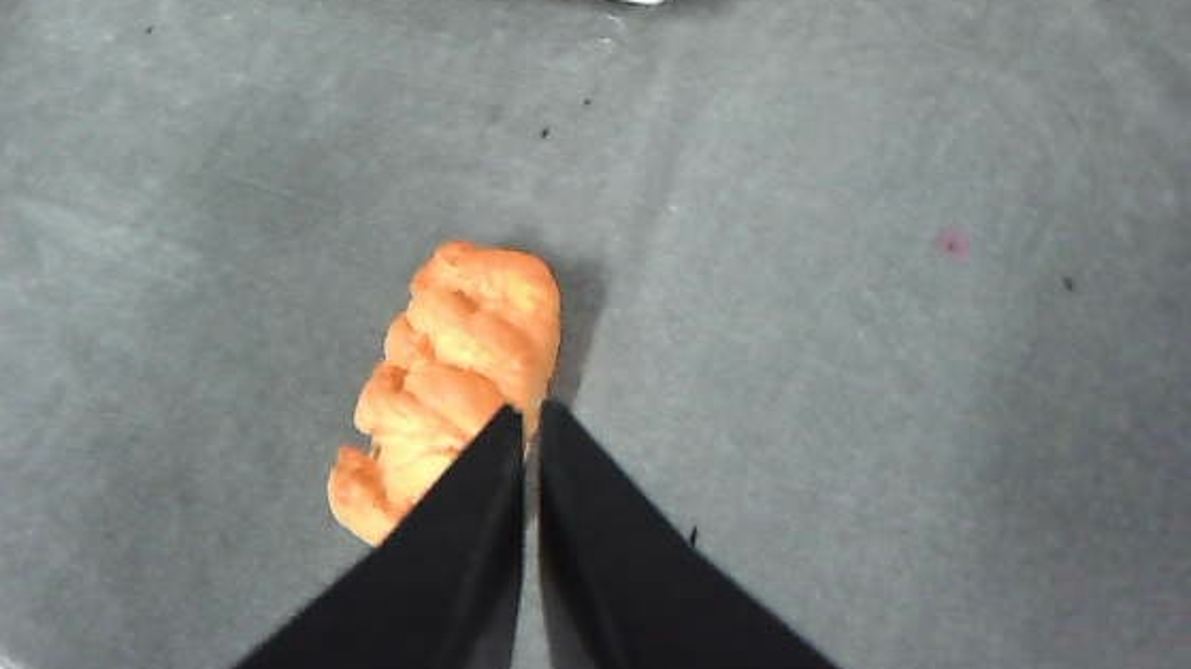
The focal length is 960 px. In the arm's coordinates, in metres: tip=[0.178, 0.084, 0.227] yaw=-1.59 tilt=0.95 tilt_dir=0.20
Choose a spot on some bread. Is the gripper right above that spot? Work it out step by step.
Bread: pixel (474, 339)
Spot straight below the gripper: (715, 646)
Error right in the picture ~ -0.067 m
Error up in the picture ~ 0.090 m
Picture right, in the arm's axes = (cos(yaw), sin(yaw)) = (cos(-1.59), sin(-1.59)) = (-0.019, -1.000)
Picture up, in the arm's axes = (-sin(yaw), cos(yaw)) = (1.000, -0.019)
Move = error right * picture right + error up * picture up = -0.067 * (-0.019, -1.000) + 0.090 * (1.000, -0.019) = (0.091, 0.065) m
Target = tip + move = (0.178, 0.084) + (0.091, 0.065) = (0.269, 0.149) m
Distance to move = sqrt(0.091**2 + 0.065**2) = 0.112 m
Lined up (within 0.02 m)? 0.112 >= 0.02, so no
